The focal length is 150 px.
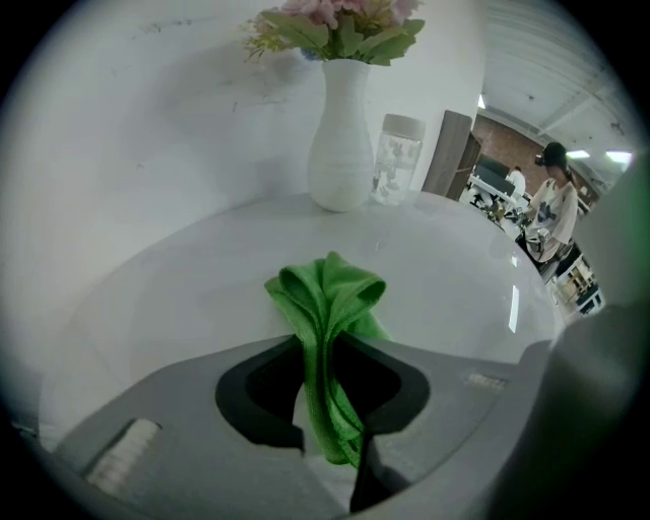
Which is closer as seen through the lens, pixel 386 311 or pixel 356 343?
pixel 356 343

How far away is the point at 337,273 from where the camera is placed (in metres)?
0.119

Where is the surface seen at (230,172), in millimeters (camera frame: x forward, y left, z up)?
(210, 149, 141)

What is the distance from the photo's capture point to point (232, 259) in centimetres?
17.0

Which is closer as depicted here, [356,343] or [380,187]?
[356,343]

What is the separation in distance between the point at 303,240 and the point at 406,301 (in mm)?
139

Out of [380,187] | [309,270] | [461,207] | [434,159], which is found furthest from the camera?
[434,159]

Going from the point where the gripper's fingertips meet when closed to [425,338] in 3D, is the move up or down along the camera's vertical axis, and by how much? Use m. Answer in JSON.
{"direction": "down", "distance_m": 0.020}

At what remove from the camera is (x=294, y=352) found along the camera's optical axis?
0.275 feet

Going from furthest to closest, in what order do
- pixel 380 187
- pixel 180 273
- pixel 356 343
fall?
pixel 380 187
pixel 180 273
pixel 356 343

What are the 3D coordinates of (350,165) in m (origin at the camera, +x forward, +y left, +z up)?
(0.181, -0.038, 0.122)

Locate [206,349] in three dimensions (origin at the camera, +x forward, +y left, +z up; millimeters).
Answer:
(103, 100, -80)

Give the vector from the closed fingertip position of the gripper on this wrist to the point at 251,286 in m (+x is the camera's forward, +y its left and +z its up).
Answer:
(0.037, 0.080, 0.024)

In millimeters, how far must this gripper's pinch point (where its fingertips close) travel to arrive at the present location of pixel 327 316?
16

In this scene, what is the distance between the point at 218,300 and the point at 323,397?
0.129m

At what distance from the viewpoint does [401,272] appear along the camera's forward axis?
0.163 meters

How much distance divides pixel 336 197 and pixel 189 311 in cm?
23.1

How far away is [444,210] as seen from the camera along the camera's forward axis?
0.273 m

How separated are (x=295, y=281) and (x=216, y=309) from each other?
90 millimetres

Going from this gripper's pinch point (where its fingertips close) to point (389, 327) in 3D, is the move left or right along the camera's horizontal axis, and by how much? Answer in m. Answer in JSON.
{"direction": "right", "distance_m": 0.052}

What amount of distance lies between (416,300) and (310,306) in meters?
0.112

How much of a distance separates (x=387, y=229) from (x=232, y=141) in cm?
27.4

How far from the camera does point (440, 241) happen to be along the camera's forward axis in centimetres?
20.4

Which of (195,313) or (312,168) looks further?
(312,168)

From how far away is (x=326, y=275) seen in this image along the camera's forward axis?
121 mm

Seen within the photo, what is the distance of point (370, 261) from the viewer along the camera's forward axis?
0.173 metres

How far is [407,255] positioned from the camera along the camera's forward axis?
0.182m
